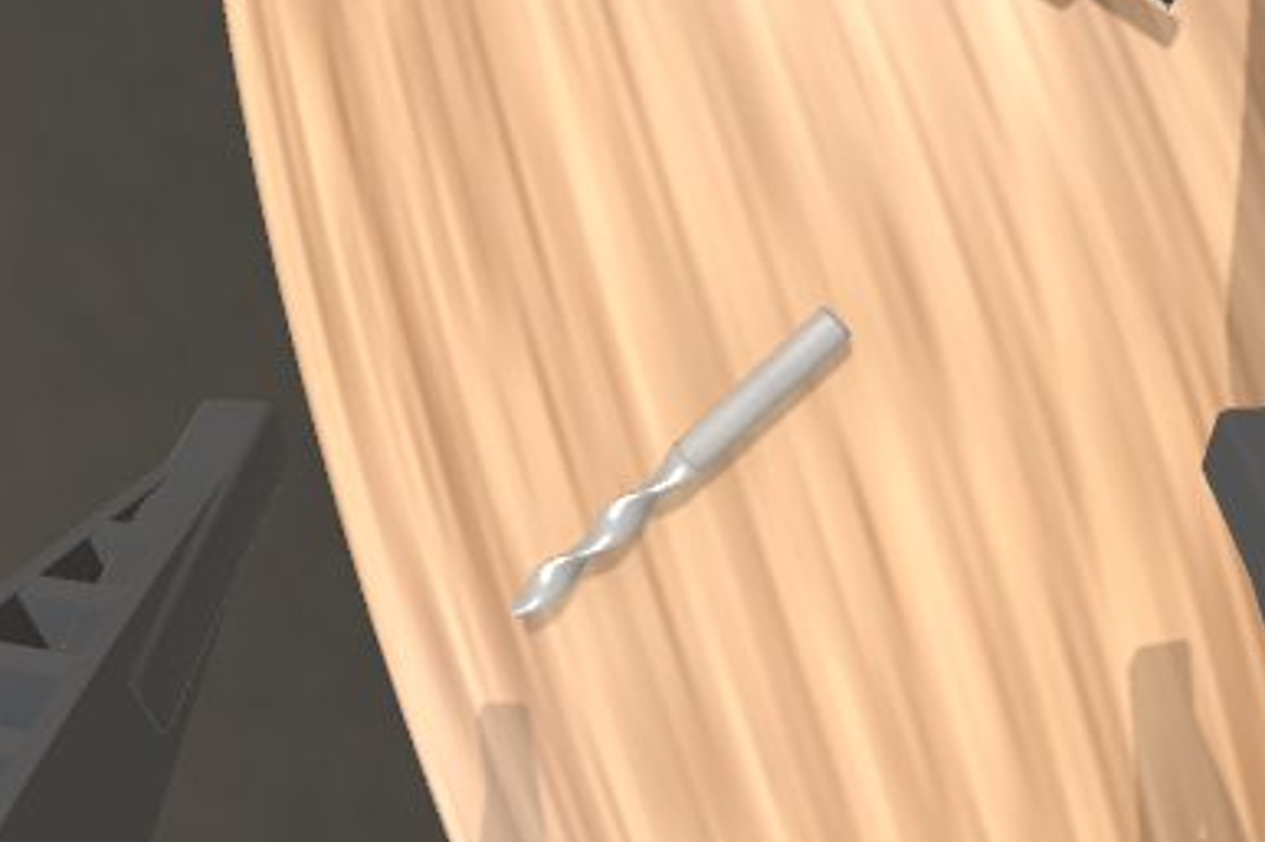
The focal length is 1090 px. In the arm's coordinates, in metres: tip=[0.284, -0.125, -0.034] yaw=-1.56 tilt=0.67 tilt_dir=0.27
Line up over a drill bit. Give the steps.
Drill bit: pixel (693, 453)
Spot straight below the gripper: (824, 422)
Offset right in the image ≈ -0.019 m
Offset up in the image ≈ -0.005 m
Image right, in the arm's axes = (cos(yaw), sin(yaw)) = (cos(-1.56), sin(-1.56)) = (0.011, -1.000)
Image up, in the arm's axes = (-sin(yaw), cos(yaw)) = (1.000, 0.011)
Move = offset right × image right + offset up × image up = -0.019 × (0.011, -1.000) + (-0.005) × (1.000, 0.011) = (-0.005, 0.019) m
Goal = tip + move = (0.284, -0.125) + (-0.005, 0.019) = (0.279, -0.106) m
Distance to move = √((-0.005)² + 0.019²) = 0.01965 m
Lined up to begin with (within 0.02 m)? 0.01965 < 0.02, so yes
